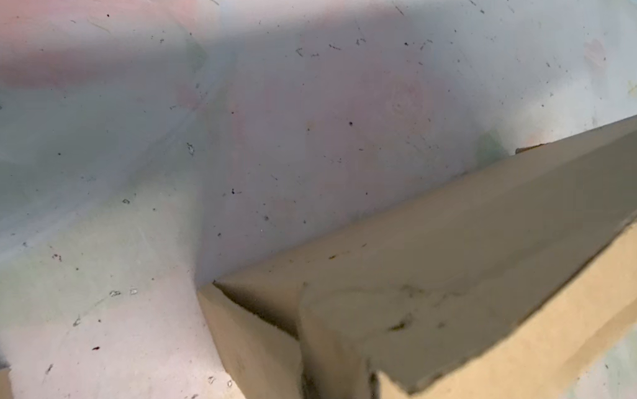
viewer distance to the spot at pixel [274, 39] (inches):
12.2
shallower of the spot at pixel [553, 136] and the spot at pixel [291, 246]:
spot at pixel [291, 246]
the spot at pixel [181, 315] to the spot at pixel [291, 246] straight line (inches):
3.0
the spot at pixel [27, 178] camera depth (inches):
9.4
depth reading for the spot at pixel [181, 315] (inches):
9.9
